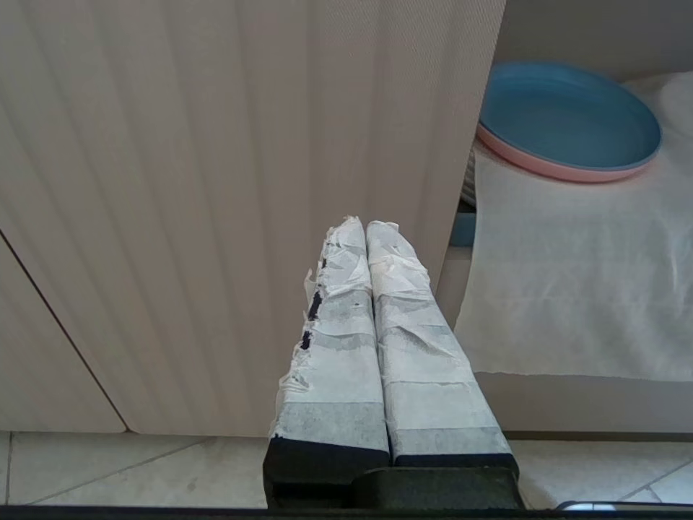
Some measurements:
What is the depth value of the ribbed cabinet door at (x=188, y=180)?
368 mm.
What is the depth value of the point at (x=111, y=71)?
306 mm.
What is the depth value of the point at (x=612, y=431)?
728 mm.
